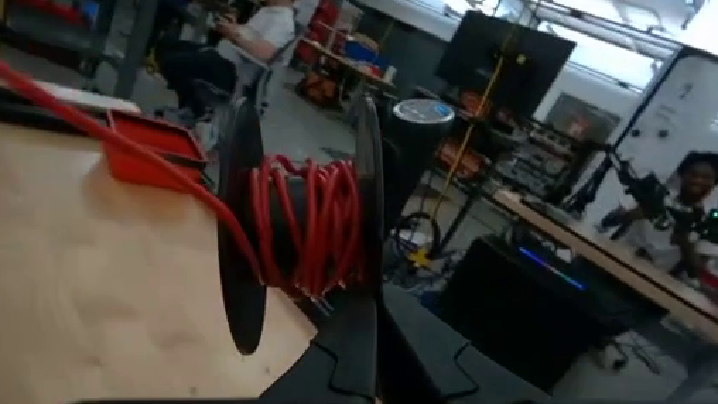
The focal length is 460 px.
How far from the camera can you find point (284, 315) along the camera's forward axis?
0.454 metres

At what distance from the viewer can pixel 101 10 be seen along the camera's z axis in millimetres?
2743

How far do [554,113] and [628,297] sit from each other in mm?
3355

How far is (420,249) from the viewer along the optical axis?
8.373ft

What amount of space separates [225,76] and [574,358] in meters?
2.387

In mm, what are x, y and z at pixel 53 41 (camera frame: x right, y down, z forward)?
(-1677, -880, 2432)

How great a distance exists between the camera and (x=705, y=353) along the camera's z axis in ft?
6.947

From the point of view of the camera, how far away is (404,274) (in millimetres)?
2473

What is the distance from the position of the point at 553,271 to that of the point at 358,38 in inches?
156.11

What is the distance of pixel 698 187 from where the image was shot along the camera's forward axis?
3.001 m

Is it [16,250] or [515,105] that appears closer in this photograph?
[16,250]

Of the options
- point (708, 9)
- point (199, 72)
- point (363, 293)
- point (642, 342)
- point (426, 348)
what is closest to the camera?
point (426, 348)

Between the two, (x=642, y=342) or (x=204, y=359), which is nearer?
(x=204, y=359)

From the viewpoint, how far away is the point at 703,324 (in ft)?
5.751

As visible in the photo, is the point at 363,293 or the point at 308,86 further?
the point at 308,86

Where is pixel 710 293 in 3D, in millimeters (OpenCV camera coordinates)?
(1681, 440, 2265)

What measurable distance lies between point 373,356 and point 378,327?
0.050ft

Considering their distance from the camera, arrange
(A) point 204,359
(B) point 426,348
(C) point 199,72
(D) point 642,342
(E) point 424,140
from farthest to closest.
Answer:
(C) point 199,72 → (D) point 642,342 → (E) point 424,140 → (A) point 204,359 → (B) point 426,348

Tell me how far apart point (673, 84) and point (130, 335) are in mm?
3969

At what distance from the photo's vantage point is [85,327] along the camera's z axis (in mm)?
318

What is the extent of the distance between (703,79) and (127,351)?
3961 millimetres

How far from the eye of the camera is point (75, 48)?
253.9cm

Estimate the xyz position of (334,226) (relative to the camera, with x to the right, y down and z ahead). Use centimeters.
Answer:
(-0.6, 0.6, 11.0)
